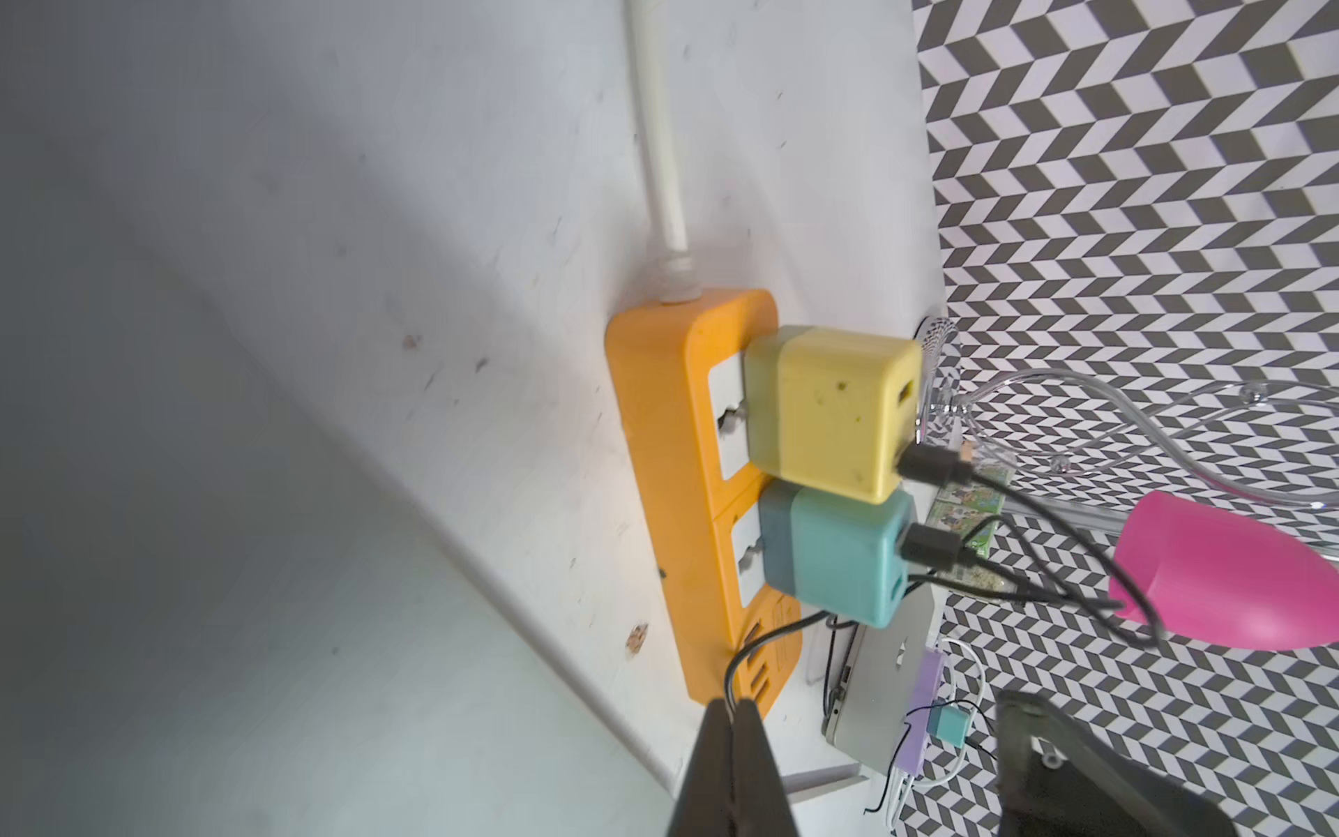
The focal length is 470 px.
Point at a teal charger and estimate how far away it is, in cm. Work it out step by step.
Pixel: (834, 562)
Endpoints: (763, 549), (902, 559)
Size in pixels = √((902 − 763)² + (559 − 549)²) = 139 px
Physical size ≈ 4.6 cm
Distance from the camera = focal length × physical size ÷ size in pixels = 470 × 4.6 ÷ 139 = 15.6 cm
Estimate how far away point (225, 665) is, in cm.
7.8
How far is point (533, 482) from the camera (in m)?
0.127
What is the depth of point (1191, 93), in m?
0.300
